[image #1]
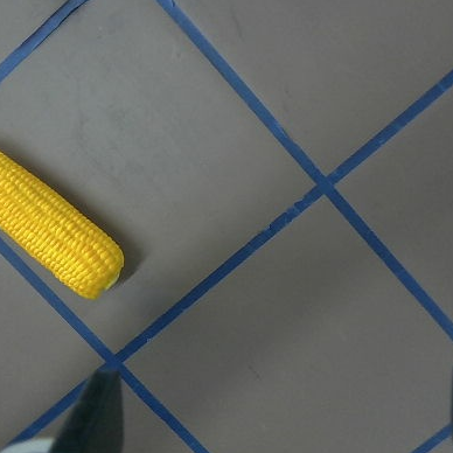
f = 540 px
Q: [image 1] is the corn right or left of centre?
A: Left
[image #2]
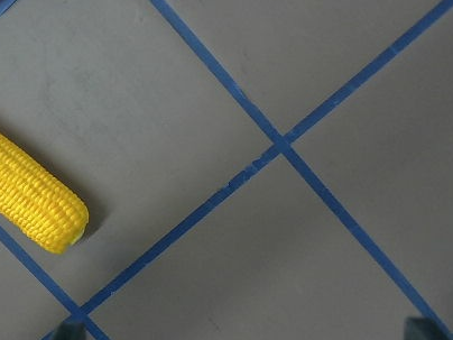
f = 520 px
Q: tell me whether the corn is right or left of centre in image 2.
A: Left
